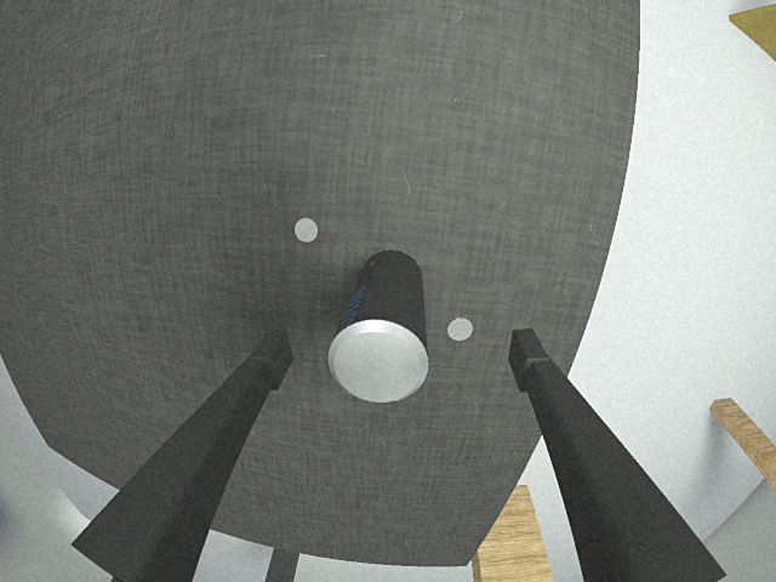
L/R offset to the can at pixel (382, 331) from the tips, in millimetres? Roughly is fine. Left 9 mm.
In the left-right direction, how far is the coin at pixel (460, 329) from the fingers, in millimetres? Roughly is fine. Right 47 mm.
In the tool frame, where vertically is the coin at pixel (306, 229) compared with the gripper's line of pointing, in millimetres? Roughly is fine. Up 12 mm.
